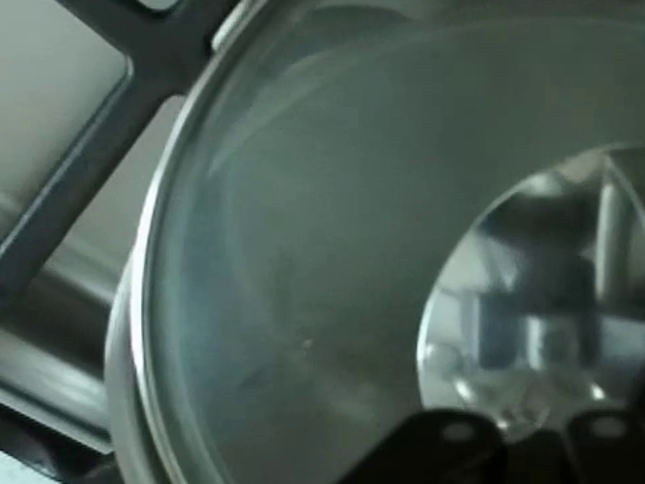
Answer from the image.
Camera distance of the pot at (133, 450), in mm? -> 196 mm
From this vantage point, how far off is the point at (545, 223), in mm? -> 176 mm
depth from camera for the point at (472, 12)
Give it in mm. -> 178 mm
